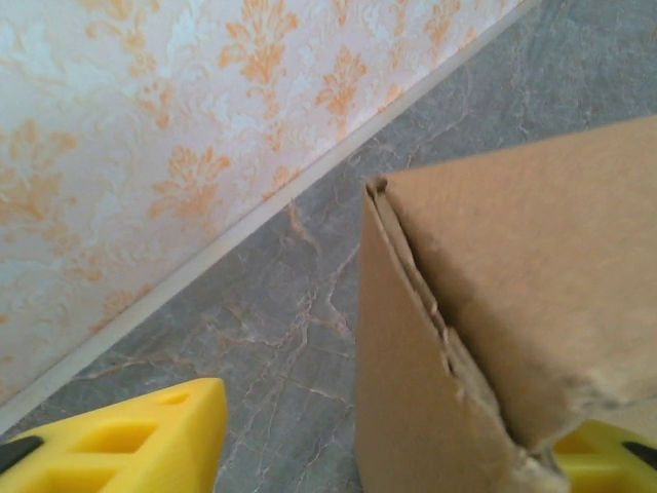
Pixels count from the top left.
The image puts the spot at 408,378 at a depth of 2.9 inches.
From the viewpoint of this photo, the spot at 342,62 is 11.4 inches away.
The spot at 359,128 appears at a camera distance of 13.2 inches.
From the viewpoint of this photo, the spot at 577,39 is 16.2 inches away.
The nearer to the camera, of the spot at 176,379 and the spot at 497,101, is the spot at 176,379.
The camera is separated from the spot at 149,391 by 8.2 inches.
